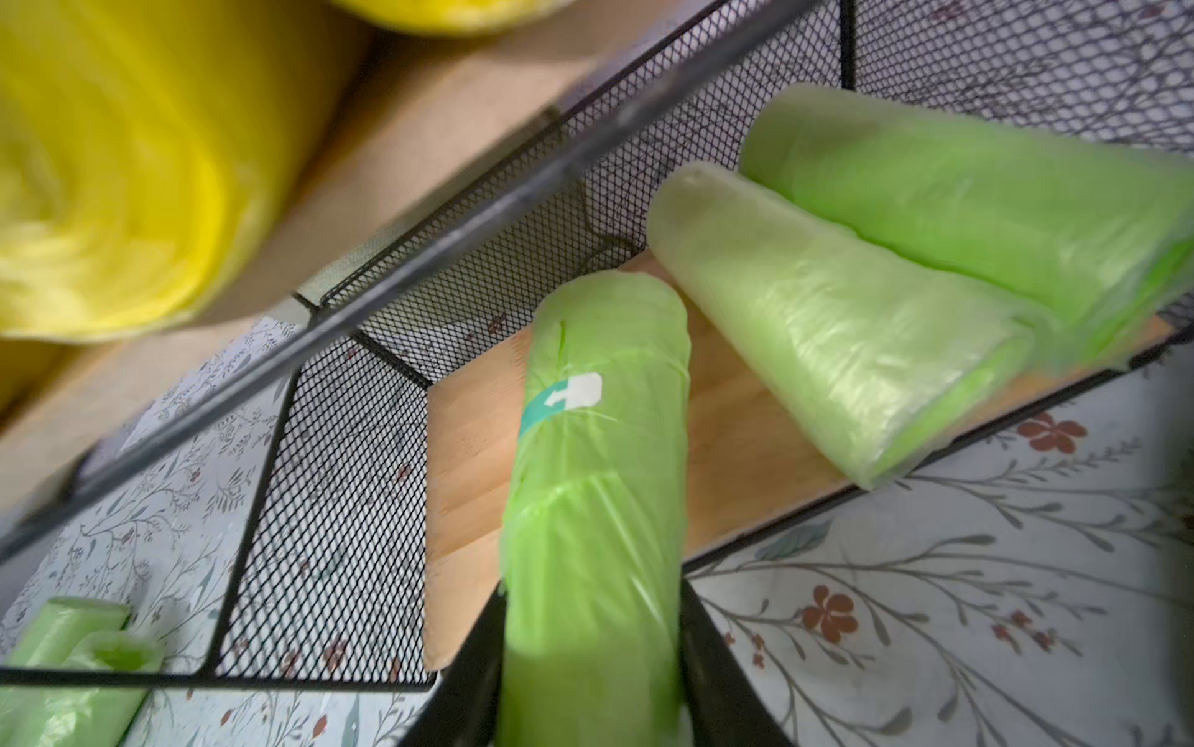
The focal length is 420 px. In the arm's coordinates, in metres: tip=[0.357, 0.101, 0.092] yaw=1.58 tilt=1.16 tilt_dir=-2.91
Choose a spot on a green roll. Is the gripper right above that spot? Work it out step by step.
Green roll: at (1063, 219)
Going straight down, the gripper lands at: (696, 642)
Gap right in the image ~ 0.126 m
Gap up in the image ~ 0.075 m
Image right, in the arm's axes = (cos(yaw), sin(yaw)) = (cos(1.58), sin(1.58)) = (-0.009, 1.000)
Image up, in the arm's axes = (-sin(yaw), cos(yaw)) = (-1.000, -0.009)
Move = gap right * image right + gap up * image up = 0.126 * (-0.009, 1.000) + 0.075 * (-1.000, -0.009) = (-0.076, 0.125) m
Target = tip + move = (0.357, 0.101) + (-0.076, 0.125) = (0.281, 0.226) m
Distance to move = sqrt((-0.076)**2 + 0.125**2) = 0.146 m
Lined up (within 0.02 m)? 0.146 >= 0.02, so no
